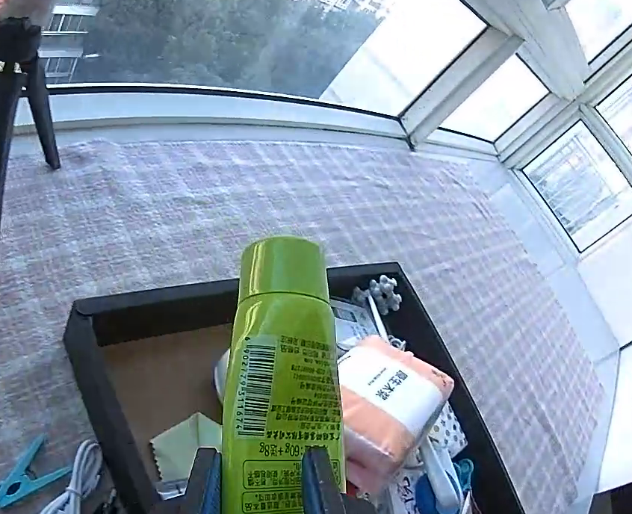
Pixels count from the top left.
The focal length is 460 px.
**Question:** how far is the black tray located at <93, 358> from the spot at <571, 277> in real life
A rough figure will do. Spell it out.
**Answer:** One thousand two hundred ninety-four millimetres.

**Question:** Between the spot at <502, 190> and the black tray located at <93, 358>, which is at greater depth?
**Answer:** The spot at <502, 190>.

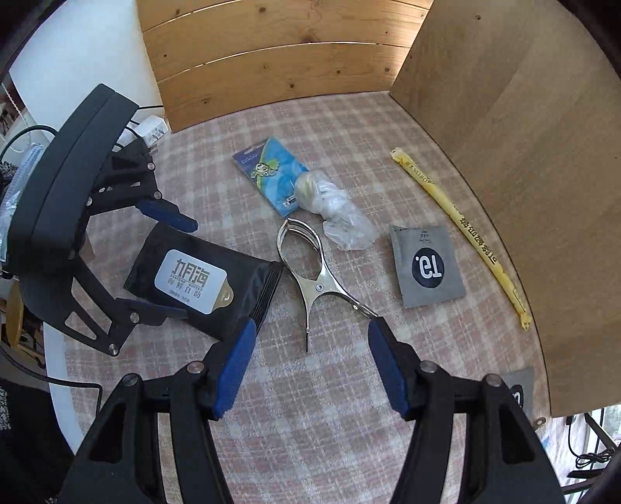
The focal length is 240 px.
**Question:** how far is the spot at <344, 371> from the spot at <334, 220> in real life
A rough figure will do. Spell it out.
**Answer:** One hundred twenty-four millimetres.

**Question:** Between the spot at <303, 418> and the spot at <334, 220>, which is at greater depth?
**Answer:** The spot at <334, 220>.

